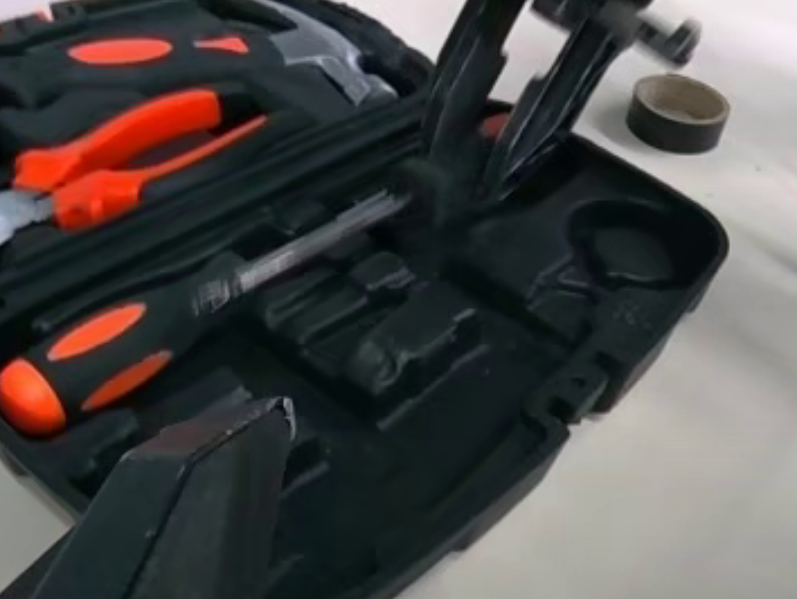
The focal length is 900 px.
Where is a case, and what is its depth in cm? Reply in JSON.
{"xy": [437, 356], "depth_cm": 27.4}
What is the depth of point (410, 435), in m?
0.26
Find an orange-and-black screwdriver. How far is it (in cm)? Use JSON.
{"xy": [86, 368], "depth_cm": 23.7}
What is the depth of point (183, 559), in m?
0.07
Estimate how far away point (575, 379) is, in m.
0.27
